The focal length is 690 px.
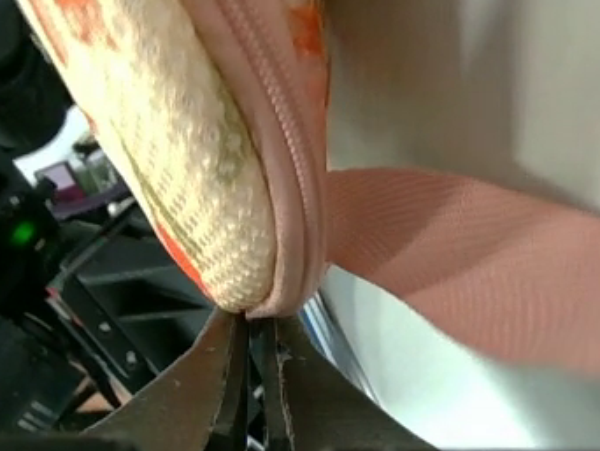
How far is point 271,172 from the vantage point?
102mm

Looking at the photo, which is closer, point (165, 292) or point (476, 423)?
point (476, 423)

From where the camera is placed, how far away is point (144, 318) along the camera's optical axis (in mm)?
254

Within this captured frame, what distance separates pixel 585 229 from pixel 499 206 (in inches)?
0.64

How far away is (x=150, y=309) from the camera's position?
25.1 cm

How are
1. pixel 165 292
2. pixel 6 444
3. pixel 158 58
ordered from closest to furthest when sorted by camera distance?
pixel 6 444, pixel 158 58, pixel 165 292

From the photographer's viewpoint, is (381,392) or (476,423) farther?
(381,392)

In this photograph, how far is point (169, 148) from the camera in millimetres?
107

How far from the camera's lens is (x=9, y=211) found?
1.096 ft

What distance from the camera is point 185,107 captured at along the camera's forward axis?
0.100m

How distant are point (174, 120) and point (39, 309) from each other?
10.66 inches

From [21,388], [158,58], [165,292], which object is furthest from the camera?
[21,388]

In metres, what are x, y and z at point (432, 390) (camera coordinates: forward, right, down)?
(0.189, 0.036, 0.045)

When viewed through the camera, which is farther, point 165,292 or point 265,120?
point 165,292

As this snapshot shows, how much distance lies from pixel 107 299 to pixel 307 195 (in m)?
0.168

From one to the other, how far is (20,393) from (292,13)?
27.4 centimetres

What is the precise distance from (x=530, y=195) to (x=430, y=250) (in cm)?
2.4

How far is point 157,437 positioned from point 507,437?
0.094 meters

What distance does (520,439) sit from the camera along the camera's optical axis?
137 millimetres

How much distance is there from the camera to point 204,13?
0.094 meters

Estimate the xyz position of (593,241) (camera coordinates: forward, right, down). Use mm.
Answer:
(77, 33, 2)

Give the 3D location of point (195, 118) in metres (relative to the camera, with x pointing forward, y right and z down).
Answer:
(0.101, -0.015, -0.016)

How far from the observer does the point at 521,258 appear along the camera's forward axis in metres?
0.094
